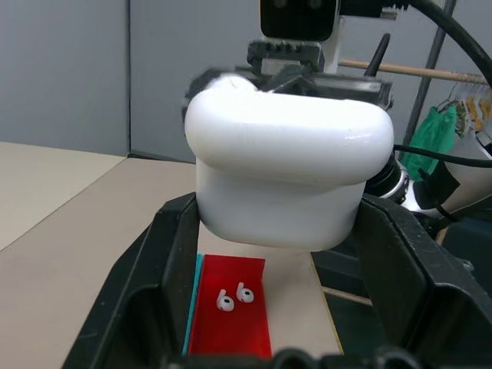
Question: need width of the case
A. 19.7 centimetres B. 12.3 centimetres C. 7.7 centimetres D. 4.8 centimetres
Answer: D. 4.8 centimetres

Question: From where this photo was taken, how far away is the case?
A. 33.0 centimetres B. 3.5 centimetres C. 15.6 centimetres D. 7.4 centimetres
Answer: D. 7.4 centimetres

